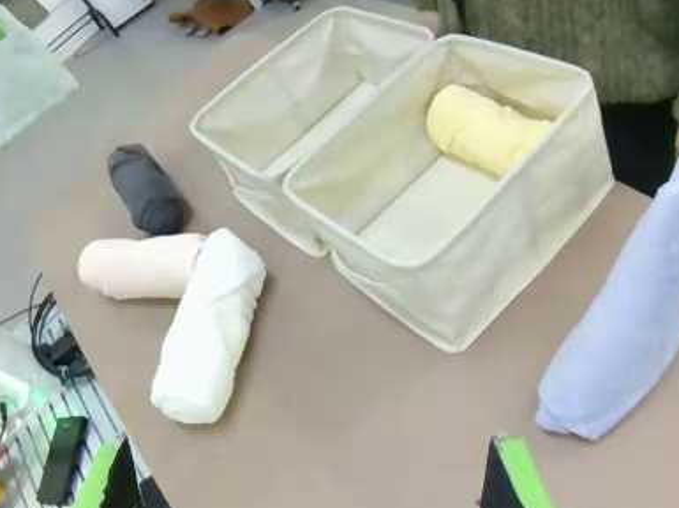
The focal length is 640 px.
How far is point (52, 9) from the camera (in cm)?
386.6
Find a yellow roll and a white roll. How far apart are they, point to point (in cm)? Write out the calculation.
Yellow roll: pixel (475, 129), depth ≈ 67.9 cm
White roll: pixel (203, 344), depth ≈ 67.3 cm
Difference in the image plane ≈ 37.8 cm
Depth difference = 67.9 - 67.3 = 0.6 cm
Straight-line distance = √(difference in the image plane² + depth difference²) = √(37.8² + 0.6²) = 37.8 cm
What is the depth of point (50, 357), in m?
1.07
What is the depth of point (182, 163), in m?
1.03
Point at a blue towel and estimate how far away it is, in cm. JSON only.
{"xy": [619, 350], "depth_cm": 46.8}
